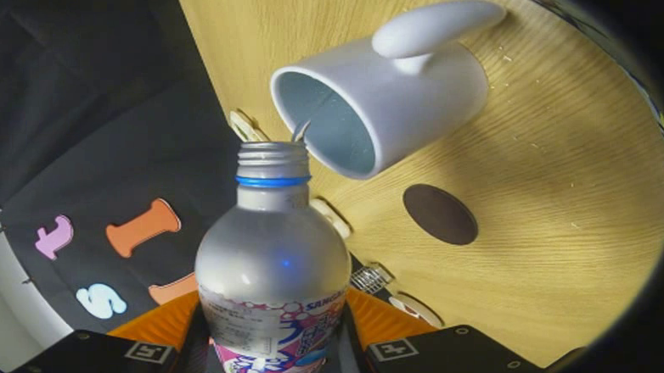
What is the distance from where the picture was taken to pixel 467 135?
0.13 m

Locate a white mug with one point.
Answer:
[392, 96]

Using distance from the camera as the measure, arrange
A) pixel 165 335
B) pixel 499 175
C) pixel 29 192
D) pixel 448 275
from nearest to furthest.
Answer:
1. pixel 165 335
2. pixel 499 175
3. pixel 448 275
4. pixel 29 192

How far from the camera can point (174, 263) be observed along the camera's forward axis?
0.64 metres

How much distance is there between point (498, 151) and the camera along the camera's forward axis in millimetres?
124

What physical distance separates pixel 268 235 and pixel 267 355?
5.8 cm

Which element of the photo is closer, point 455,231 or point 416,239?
point 455,231

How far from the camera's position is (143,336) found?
0.224 feet

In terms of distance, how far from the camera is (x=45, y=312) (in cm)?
46.8

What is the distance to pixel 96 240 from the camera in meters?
0.57

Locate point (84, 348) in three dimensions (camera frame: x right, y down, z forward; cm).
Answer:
(-7.2, 6.0, 4.5)

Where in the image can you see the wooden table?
(563, 173)

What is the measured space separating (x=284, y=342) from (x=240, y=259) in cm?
4.2

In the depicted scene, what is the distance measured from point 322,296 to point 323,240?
2.3cm

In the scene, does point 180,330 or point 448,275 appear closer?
point 180,330

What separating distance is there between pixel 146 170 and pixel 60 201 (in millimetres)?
329

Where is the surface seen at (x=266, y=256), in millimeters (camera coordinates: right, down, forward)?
(-20, 26, 84)

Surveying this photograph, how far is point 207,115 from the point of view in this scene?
70.5 cm

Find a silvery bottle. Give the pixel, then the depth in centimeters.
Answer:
(272,258), 8.4 centimeters

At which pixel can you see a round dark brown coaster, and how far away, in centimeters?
(441,213), 20.6 centimeters

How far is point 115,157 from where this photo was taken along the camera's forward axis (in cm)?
60.4
